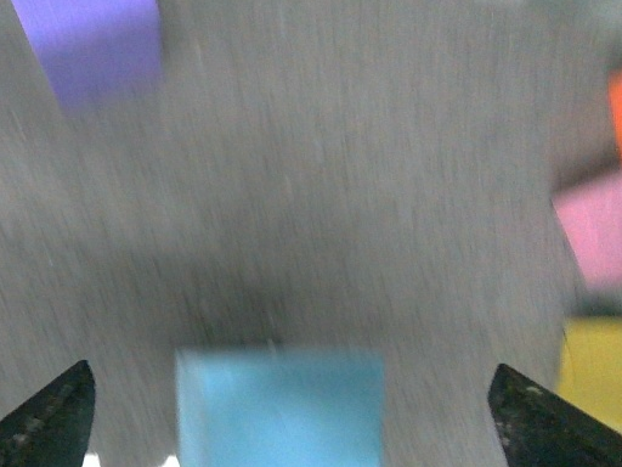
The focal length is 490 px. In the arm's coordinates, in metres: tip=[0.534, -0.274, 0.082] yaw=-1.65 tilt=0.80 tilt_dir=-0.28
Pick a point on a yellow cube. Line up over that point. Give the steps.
Yellow cube: pixel (595, 378)
Where the gripper would land: (239, 403)
Error right in the picture ≈ 0.245 m
Error up in the picture ≈ 0.024 m
Picture right, in the arm's axes = (cos(yaw), sin(yaw)) = (cos(-1.65), sin(-1.65)) = (-0.079, -0.997)
Picture up, in the arm's axes = (-sin(yaw), cos(yaw)) = (0.997, -0.079)
Move = error right × picture right + error up × picture up = 0.245 × (-0.079, -0.997) + 0.024 × (0.997, -0.079) = (0.005, -0.246) m
Target = tip + move = (0.534, -0.274) + (0.005, -0.246) = (0.539, -0.520) m
Distance to move = √(0.005² + (-0.246)²) = 0.246 m
Lined up before moving (within 0.02 m)? 0.246 ≥ 0.02, so no
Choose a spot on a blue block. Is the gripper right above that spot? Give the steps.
Blue block: pixel (95, 44)
Where the gripper would land: (239, 403)
Error right in the picture ≈ -0.060 m
Error up in the picture ≈ 0.161 m
Picture right, in the arm's axes = (cos(yaw), sin(yaw)) = (cos(-1.65), sin(-1.65)) = (-0.079, -0.997)
Picture up, in the arm's axes = (-sin(yaw), cos(yaw)) = (0.997, -0.079)
Move = error right × picture right + error up × picture up = -0.060 × (-0.079, -0.997) + 0.161 × (0.997, -0.079) = (0.165, 0.047) m
Target = tip + move = (0.534, -0.274) + (0.165, 0.047) = (0.699, -0.227) m
Distance to move = √(0.165² + 0.047²) = 0.172 m
Lined up (within 0.02 m)? 0.172 ≥ 0.02, so no
